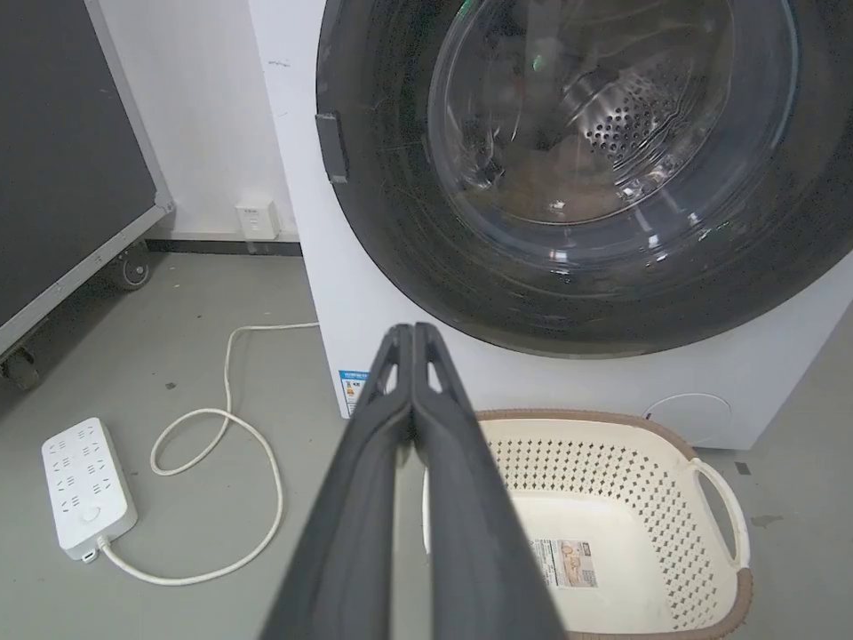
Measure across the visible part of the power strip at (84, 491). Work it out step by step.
Actual size ≈ 10.9 cm
Opposite edges: (51, 503), (124, 478)
Size in pixels = √((124 - 51)² + (503 - 478)²) = 77 px
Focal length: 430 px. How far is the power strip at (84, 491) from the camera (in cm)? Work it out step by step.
Distance from the camera = focal length · actual size / size in pixels = 430 · 10.9 / 77 = 60.9 cm
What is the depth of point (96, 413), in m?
0.800
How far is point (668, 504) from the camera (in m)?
0.512
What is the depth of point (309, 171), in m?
0.447
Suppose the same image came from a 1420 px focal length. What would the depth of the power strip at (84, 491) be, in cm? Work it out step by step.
Distance from the camera = focal length · actual size / size in pixels = 1420 · 10.9 / 77 = 201.0 cm
